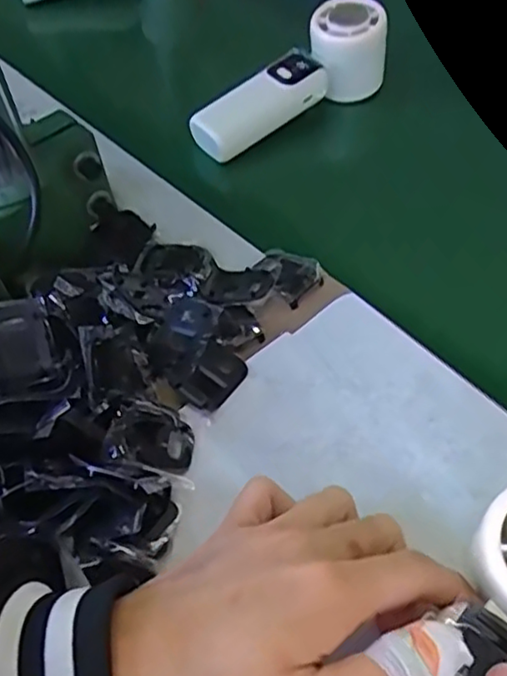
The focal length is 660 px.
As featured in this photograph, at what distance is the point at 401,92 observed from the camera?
539mm

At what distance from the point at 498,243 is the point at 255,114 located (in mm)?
298

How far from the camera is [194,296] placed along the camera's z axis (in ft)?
1.302

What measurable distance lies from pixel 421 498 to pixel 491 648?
88 mm

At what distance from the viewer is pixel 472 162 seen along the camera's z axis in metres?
0.598

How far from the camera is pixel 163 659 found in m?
0.208

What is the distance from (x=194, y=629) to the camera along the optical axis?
0.707 ft

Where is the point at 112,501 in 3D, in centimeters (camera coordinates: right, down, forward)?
(-6.2, 7.2, 28.9)

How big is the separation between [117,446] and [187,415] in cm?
3.9

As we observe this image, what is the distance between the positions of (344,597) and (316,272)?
0.223m

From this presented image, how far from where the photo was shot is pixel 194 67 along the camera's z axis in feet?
2.470

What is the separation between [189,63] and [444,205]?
0.340 m

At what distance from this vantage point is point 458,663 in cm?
22.3

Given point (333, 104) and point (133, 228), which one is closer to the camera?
point (133, 228)

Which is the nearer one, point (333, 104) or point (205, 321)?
point (205, 321)

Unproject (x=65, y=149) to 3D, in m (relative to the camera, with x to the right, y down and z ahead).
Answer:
(-0.113, -0.113, 0.403)

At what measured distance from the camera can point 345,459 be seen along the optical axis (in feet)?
1.057

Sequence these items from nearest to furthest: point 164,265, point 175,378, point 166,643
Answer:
1. point 166,643
2. point 175,378
3. point 164,265

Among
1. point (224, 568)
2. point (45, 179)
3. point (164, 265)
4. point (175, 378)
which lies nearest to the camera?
point (224, 568)

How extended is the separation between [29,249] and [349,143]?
28.8cm

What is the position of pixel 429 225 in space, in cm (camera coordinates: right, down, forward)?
(16.7, -10.6, 62.3)

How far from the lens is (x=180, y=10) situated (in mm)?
694

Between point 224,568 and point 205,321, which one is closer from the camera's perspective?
point 224,568
